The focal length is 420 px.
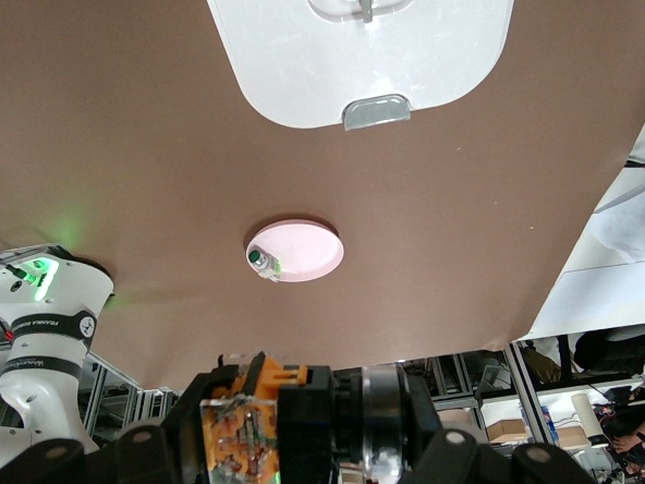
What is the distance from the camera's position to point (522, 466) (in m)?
0.098

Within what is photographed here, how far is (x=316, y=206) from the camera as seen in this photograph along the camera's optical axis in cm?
73.0

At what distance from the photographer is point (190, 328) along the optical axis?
1043 mm

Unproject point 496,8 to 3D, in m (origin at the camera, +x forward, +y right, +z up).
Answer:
(0.334, 0.140, 0.188)

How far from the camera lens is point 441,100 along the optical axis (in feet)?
1.309

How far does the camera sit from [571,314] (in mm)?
1176

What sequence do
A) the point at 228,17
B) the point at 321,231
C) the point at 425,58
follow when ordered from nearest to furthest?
the point at 228,17, the point at 425,58, the point at 321,231

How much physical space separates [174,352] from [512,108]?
0.995m

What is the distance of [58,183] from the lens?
2.120 ft

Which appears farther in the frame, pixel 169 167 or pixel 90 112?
pixel 169 167

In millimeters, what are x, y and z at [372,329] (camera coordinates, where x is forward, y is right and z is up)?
(1135, 134, -237)

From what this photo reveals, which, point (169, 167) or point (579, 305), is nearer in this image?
point (169, 167)

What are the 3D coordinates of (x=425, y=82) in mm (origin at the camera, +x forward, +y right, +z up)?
(382, 94, 145)

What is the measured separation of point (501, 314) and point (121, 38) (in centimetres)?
105.3

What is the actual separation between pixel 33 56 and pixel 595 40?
2.230 feet

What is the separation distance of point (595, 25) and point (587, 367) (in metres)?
2.422

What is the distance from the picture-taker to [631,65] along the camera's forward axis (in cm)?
55.6

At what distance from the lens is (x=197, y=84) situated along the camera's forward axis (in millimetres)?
535

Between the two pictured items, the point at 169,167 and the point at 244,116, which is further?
the point at 169,167

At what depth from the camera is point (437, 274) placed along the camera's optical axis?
93.6cm

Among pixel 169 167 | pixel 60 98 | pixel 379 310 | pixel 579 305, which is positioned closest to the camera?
pixel 60 98

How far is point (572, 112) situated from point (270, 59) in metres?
0.486

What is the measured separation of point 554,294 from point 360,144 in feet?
2.498
